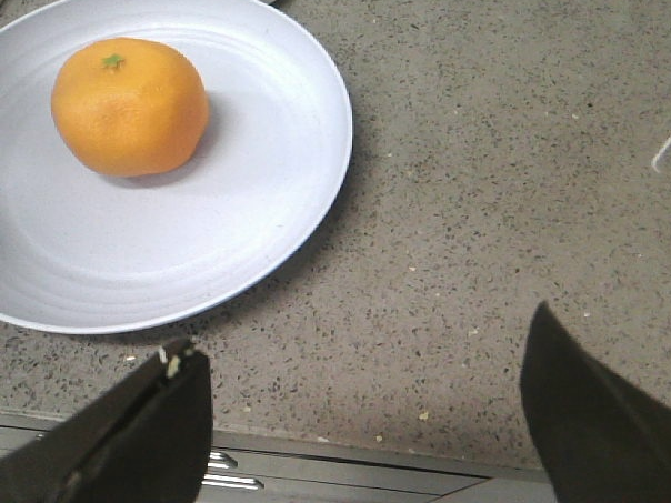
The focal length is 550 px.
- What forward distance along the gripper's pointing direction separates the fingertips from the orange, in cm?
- about 16.3 centimeters
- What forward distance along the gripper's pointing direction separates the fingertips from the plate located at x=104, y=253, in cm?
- about 16.0 centimeters
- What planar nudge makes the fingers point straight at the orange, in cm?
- left: 10.8 centimeters / up: 3.5 centimeters
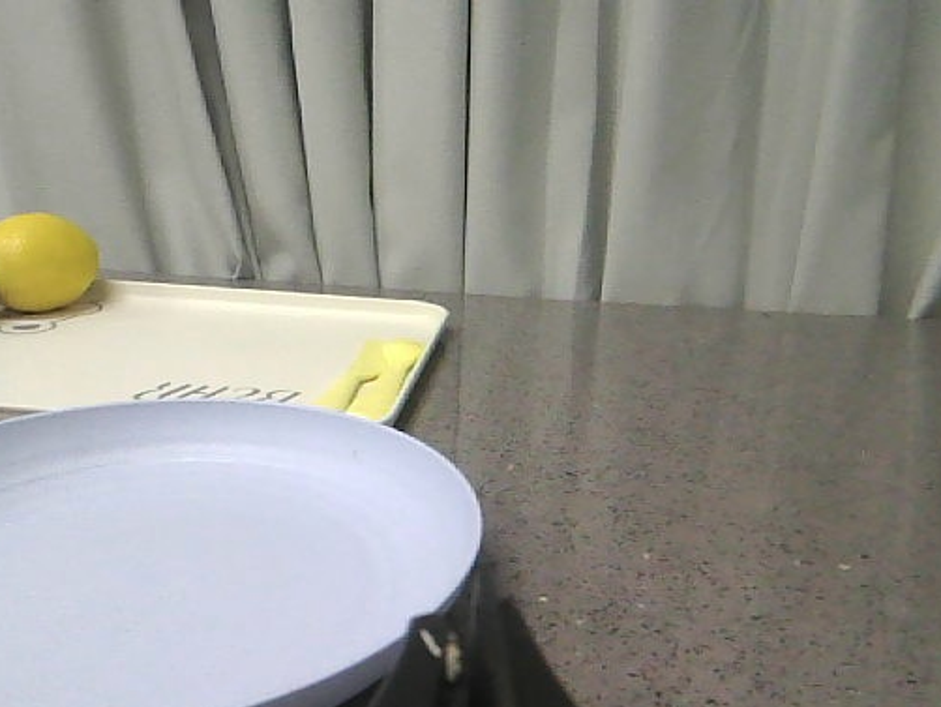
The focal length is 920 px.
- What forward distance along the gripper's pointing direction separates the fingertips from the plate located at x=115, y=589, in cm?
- about 18.2 centimeters
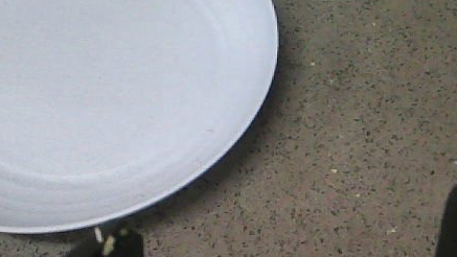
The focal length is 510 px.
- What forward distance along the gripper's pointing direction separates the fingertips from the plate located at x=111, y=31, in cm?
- about 23.0 centimeters
